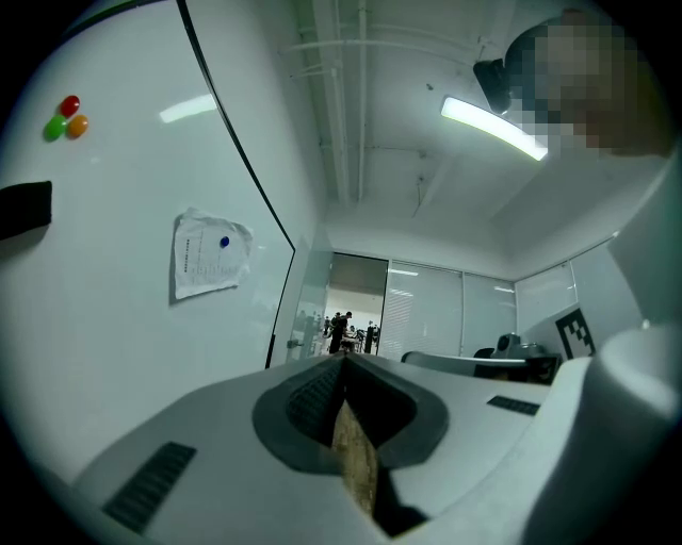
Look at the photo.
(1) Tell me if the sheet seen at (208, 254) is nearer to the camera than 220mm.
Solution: no
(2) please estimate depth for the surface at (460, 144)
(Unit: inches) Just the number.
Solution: 61.1
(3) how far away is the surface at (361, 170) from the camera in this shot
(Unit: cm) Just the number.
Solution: 223.2
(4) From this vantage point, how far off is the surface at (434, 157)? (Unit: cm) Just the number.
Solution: 188.7
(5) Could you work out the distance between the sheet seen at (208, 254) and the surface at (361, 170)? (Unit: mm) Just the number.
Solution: 2513
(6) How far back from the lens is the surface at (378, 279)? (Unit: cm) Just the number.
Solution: 270.5
